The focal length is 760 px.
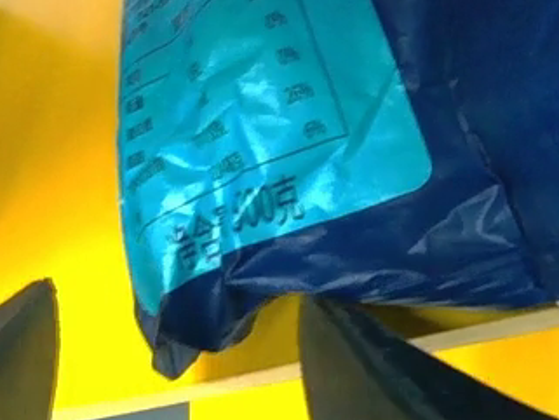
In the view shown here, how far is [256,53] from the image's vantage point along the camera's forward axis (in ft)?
0.436

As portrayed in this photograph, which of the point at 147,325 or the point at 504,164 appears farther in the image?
the point at 147,325

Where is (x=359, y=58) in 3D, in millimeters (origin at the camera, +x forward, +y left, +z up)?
(129, -13, 26)

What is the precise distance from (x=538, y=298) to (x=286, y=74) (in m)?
0.054

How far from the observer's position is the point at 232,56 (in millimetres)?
135

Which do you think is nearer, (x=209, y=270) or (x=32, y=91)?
(x=209, y=270)

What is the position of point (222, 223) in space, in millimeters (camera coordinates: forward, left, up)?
(137, 11, -2)

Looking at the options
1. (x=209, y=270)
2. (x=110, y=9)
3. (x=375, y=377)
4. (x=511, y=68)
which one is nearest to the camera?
(x=375, y=377)

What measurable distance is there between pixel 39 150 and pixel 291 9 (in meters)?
0.148

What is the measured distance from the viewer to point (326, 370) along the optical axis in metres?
0.121

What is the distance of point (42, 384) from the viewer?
0.127m

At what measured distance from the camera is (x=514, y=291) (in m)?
0.121

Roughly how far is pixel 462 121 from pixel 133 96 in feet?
0.219

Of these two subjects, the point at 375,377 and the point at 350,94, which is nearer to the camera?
the point at 375,377

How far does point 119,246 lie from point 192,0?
0.087 metres

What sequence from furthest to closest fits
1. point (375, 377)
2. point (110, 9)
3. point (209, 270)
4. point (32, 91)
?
point (32, 91) → point (110, 9) → point (209, 270) → point (375, 377)

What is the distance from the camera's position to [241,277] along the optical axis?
136 millimetres

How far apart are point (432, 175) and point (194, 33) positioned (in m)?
0.051

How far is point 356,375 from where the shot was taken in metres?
0.101

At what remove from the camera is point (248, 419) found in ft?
1.091

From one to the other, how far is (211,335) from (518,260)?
0.058 meters

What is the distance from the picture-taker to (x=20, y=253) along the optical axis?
0.788 ft

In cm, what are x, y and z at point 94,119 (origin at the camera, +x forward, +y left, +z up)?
(23.6, 5.9, 2.9)
